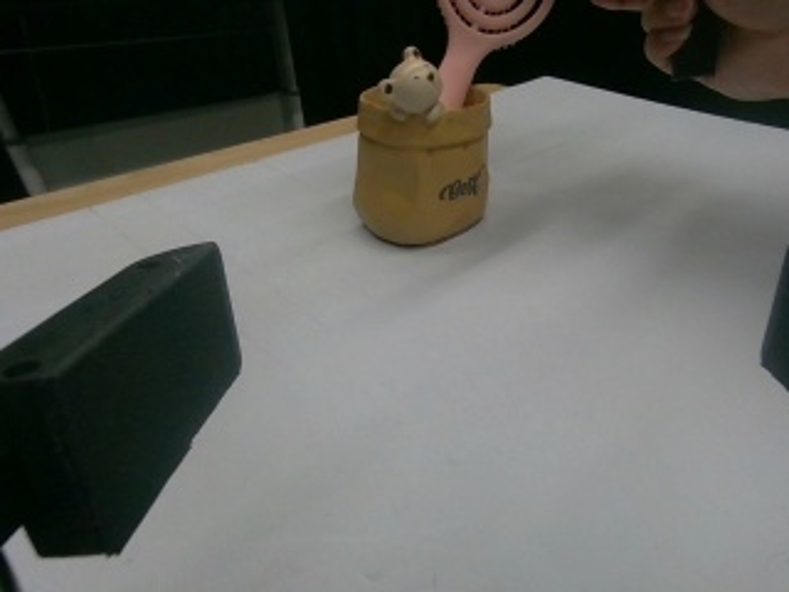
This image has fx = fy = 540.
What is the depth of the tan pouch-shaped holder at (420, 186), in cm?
31.4
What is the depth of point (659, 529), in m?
0.172
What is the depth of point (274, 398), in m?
0.214
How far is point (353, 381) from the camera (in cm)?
22.5
